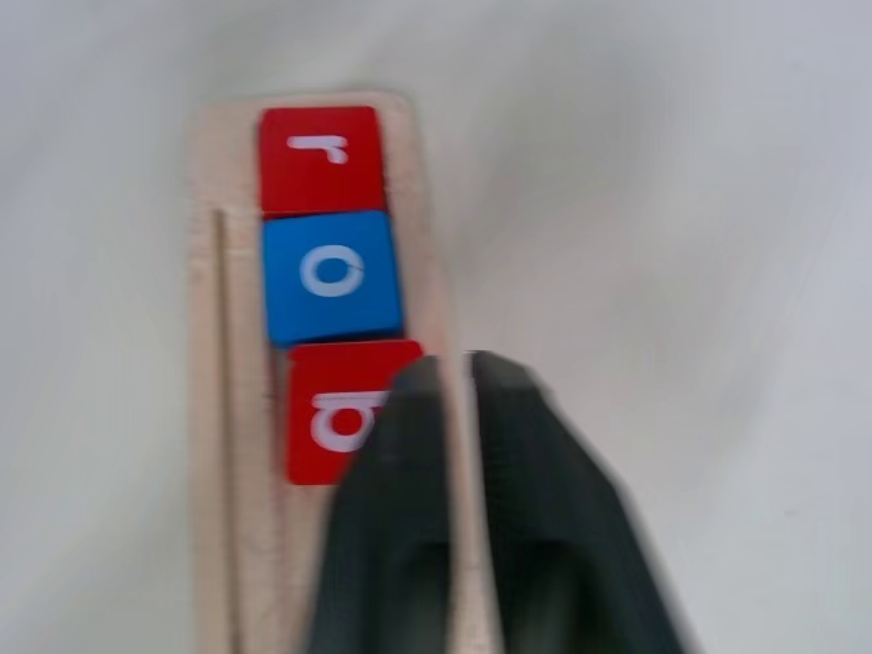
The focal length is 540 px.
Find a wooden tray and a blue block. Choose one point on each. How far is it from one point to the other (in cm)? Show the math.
Wooden tray: pixel (259, 525), depth ≈ 11.6 cm
Blue block: pixel (331, 282), depth ≈ 12.6 cm
Offset across the image ≈ 5.5 cm
Depth offset = 12.6 - 11.6 = 1.0 cm
Straight-line distance = √(offset across the image² + depth offset²) = √(5.5² + 1.0²) = 5.6 cm
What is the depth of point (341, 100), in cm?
15.3
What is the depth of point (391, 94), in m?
0.154
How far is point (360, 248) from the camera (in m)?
0.128
